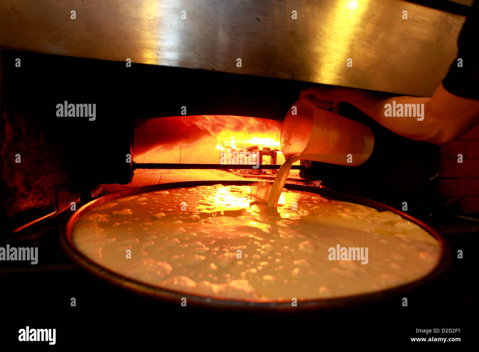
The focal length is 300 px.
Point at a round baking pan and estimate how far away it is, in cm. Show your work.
Position in the image: (229, 301)
Endpoints: (62, 246), (448, 267)
Span in pixels = √((448 - 62)² + (267 - 246)²) = 387 px
Physical span ≈ 84.0 cm
Depth = focal length × physical span / span in pixels = 300 × 84.0 / 387 = 65.1 cm
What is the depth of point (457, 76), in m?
0.86
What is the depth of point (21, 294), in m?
0.85
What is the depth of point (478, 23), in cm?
79.0
